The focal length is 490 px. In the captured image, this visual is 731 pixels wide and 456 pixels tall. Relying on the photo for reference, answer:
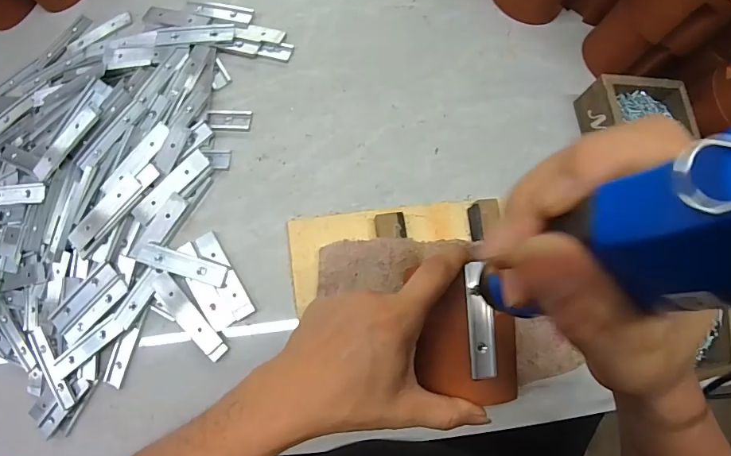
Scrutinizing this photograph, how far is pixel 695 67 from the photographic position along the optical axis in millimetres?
397

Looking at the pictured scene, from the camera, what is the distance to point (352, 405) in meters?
0.264

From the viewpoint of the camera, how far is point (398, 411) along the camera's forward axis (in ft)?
0.903

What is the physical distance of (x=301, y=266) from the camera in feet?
1.314

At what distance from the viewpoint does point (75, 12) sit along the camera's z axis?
45.5cm

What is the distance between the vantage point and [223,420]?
0.265 meters

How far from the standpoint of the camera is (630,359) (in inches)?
4.76
